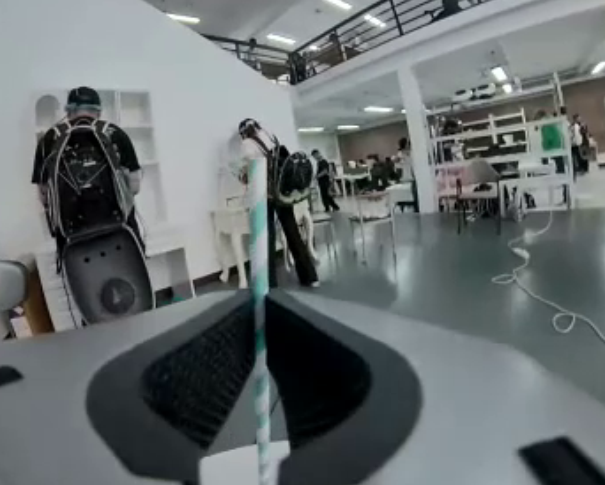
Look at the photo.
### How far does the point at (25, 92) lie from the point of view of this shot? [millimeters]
1176 mm

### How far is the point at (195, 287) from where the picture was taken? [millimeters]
2654 mm

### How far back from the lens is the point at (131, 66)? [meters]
1.763 m

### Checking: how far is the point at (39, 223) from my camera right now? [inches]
57.8 in

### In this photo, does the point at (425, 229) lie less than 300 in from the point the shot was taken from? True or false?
true

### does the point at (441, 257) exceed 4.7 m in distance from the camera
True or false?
false

